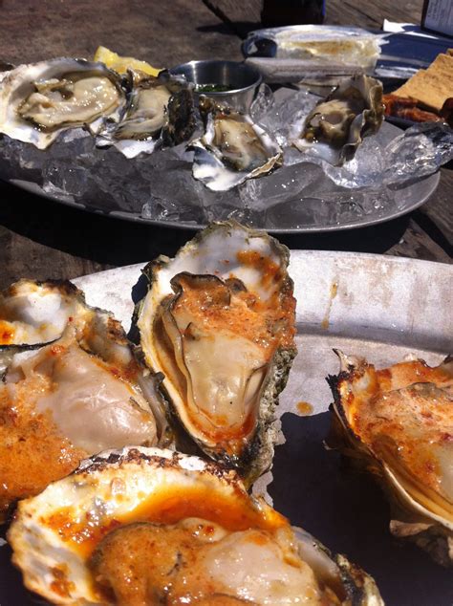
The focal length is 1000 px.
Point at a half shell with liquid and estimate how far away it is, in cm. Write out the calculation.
Position in the image: (152, 115)
Edges: (98, 146), (187, 83)
Apparent size = √((187 - 98)² + (146 - 83)²) = 109 px
Physical size ≈ 6.3 cm
Depth = focal length × physical size / apparent size = 1000 × 6.3 / 109 = 57.8 cm
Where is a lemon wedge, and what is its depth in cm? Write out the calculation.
Position in the image: (122, 62)
Edges: (95, 54), (161, 71)
Apparent size = √((161 - 95)² + (71 - 54)²) = 68 px
Physical size ≈ 4.7 cm
Depth = focal length × physical size / apparent size = 1000 × 4.7 / 68 = 69.1 cm
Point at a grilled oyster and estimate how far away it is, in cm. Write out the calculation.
Position in the image: (223, 338)
Edges: (213, 224), (248, 480)
Apparent size = √((248 - 213)² + (480 - 224)²) = 258 px
Physical size ≈ 11.8 cm
Depth = focal length × physical size / apparent size = 1000 × 11.8 / 258 = 45.7 cm
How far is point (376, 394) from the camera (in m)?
0.44
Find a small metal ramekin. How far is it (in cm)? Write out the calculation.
Position in the image: (224, 76)
Edges: (171, 68), (255, 91)
Apparent size = √((255 - 171)² + (91 - 68)²) = 87 px
Physical size ≈ 6.0 cm
Depth = focal length × physical size / apparent size = 1000 × 6.0 / 87 = 69.0 cm
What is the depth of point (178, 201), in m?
0.55
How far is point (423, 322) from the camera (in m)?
0.49
